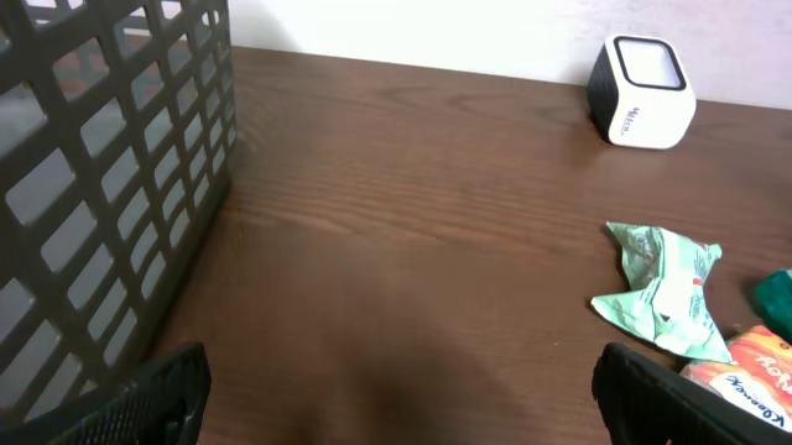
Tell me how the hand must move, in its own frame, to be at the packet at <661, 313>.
17.4 cm to the right / 9.7 cm down / 14.0 cm forward

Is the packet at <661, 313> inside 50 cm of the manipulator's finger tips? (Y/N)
Y

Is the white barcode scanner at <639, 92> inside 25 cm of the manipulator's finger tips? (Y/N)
N

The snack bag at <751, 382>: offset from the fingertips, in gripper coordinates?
19.9 cm to the right / 10.7 cm down / 9.1 cm forward

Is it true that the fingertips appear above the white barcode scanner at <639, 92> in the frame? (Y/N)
N

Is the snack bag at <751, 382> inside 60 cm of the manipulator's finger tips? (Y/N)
Y

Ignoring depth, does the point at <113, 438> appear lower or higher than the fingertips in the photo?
lower

